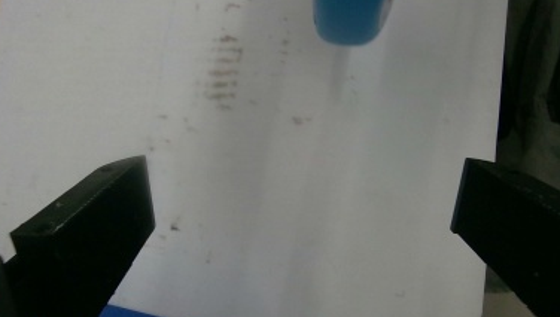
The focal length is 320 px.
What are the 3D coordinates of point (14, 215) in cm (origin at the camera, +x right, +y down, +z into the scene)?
(-25.9, 5.5, 30.5)

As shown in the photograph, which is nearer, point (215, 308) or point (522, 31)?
point (215, 308)

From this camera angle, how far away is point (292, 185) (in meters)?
0.279

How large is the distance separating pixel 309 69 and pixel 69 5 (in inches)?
10.29

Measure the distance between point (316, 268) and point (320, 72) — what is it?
0.557 ft

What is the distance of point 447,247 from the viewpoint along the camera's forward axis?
0.856ft

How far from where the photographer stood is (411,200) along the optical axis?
0.268m

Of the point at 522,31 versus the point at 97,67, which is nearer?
the point at 97,67

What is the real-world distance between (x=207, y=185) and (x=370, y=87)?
0.167 metres

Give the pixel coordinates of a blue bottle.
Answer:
(350, 9)

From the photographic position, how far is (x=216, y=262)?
0.278 metres

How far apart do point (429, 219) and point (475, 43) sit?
155mm

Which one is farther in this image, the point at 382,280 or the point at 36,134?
the point at 36,134

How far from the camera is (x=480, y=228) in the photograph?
8.6 cm

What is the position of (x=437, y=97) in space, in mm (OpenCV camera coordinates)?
(133, -52, 276)

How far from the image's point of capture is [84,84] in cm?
31.4

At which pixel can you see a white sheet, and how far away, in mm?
(371, 203), 271 mm

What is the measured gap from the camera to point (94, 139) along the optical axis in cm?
30.5

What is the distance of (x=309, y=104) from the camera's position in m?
0.287
